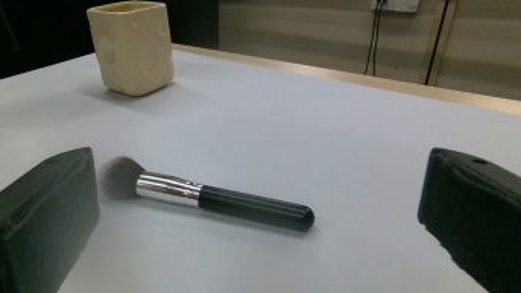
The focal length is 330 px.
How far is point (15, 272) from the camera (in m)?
0.06
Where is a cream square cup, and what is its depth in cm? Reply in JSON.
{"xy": [132, 46], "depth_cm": 40.2}
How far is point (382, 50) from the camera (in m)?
1.39
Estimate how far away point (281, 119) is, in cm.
36.4
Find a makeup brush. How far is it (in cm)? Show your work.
Position in the image: (210, 199)
Opposite edges: (113, 173), (309, 227)
Apparent span = sqrt((309 - 113)**2 + (227 - 173)**2) = 203 px
Physical span ~ 14.8 cm
Distance = focal length * physical span / apparent span = 330 * 14.8 / 203 = 24.1 cm
